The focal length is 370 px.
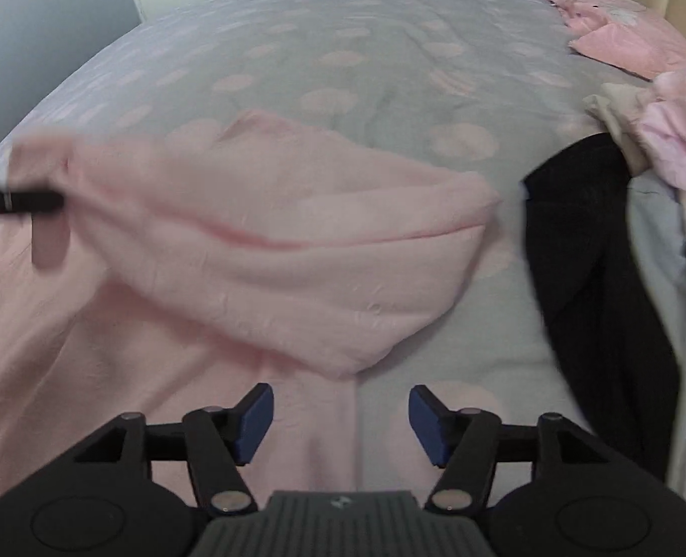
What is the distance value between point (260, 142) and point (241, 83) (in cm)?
19.9

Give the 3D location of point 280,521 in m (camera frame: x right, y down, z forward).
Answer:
(-0.010, 0.038, 0.050)

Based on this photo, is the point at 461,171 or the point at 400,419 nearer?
the point at 400,419

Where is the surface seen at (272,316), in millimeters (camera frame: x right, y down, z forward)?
(-41, 22, 217)

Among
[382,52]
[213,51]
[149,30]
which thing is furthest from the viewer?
[149,30]

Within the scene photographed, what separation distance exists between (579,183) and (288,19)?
0.770 m

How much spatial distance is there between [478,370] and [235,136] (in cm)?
36.2

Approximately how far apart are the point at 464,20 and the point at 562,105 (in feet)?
1.294

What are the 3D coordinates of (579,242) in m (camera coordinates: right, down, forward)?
(0.171, -0.028, 0.234)

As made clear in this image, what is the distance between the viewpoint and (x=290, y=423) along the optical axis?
0.214m

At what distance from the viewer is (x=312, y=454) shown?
202 millimetres

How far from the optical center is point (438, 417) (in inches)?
3.74

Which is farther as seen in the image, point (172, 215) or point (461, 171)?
point (461, 171)

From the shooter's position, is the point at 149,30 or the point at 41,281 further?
the point at 149,30

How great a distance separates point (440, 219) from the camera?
0.253 metres

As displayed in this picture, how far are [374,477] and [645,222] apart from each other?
0.279 metres

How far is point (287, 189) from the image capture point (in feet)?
1.095

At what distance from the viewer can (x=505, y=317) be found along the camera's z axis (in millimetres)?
239

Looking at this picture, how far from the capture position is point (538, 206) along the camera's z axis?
27.0 centimetres

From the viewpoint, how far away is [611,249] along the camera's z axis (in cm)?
22.5

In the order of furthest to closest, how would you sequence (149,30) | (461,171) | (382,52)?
1. (149,30)
2. (382,52)
3. (461,171)

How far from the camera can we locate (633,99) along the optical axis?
27.0 centimetres

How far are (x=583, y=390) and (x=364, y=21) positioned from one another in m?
0.764
